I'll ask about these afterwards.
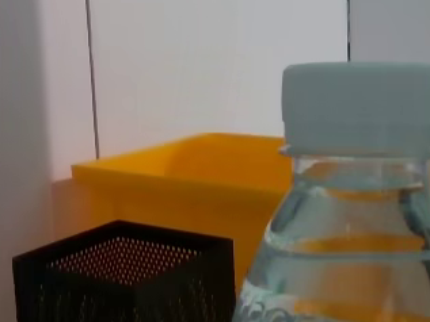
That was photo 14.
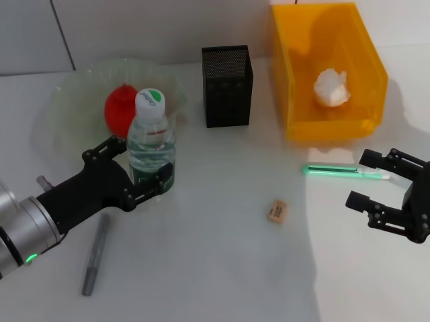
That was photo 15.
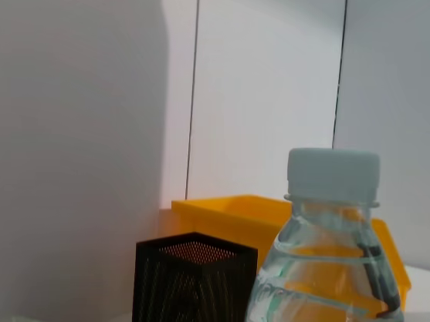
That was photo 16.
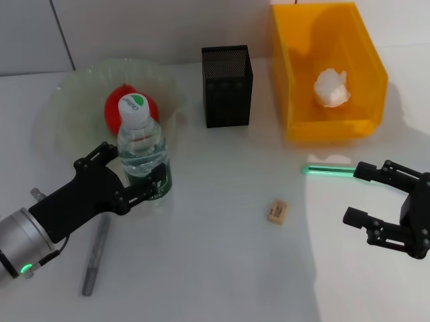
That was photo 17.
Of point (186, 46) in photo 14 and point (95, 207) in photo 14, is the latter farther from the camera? no
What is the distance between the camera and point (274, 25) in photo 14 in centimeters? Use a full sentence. Measured from the camera, point (274, 25) in photo 14 is 72.7cm away.
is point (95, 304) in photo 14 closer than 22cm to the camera no
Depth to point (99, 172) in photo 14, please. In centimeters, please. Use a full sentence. Point (99, 172) in photo 14 sits 48.8cm from the camera.
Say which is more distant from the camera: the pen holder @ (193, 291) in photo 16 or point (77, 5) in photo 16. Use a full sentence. Looking at the pen holder @ (193, 291) in photo 16 and point (77, 5) in photo 16, the one further back is point (77, 5) in photo 16.
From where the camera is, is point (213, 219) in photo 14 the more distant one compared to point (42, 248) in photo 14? yes
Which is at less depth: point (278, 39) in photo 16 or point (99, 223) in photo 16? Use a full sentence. In the depth comparison of point (278, 39) in photo 16 and point (99, 223) in photo 16, the closer one is point (99, 223) in photo 16.
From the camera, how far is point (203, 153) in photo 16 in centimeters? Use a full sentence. The distance between the lens and point (203, 153) in photo 16 is 58.2cm.
